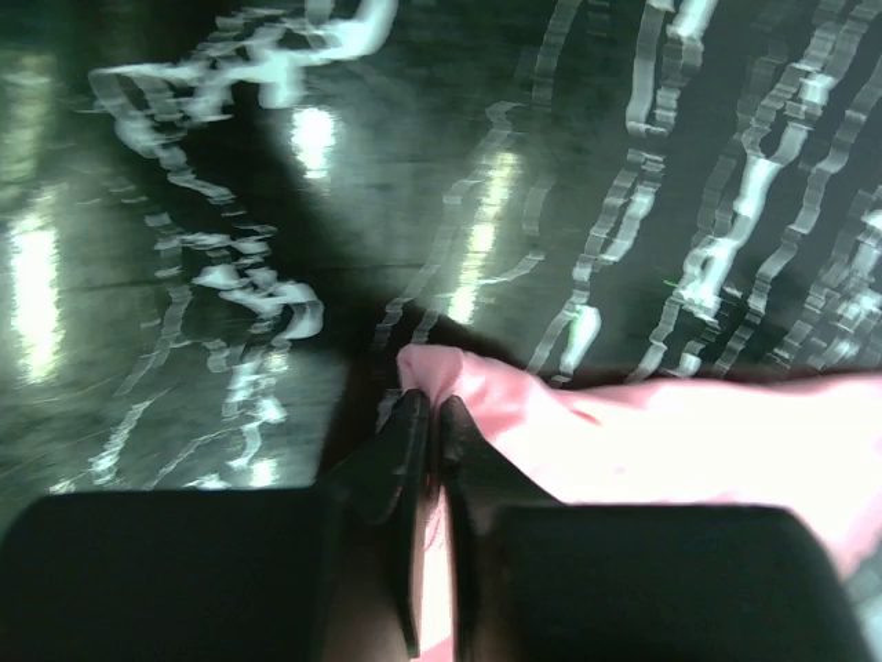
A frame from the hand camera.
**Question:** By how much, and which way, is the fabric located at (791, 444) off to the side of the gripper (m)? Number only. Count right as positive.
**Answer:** 0.197

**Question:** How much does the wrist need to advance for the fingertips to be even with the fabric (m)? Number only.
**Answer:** 0.066

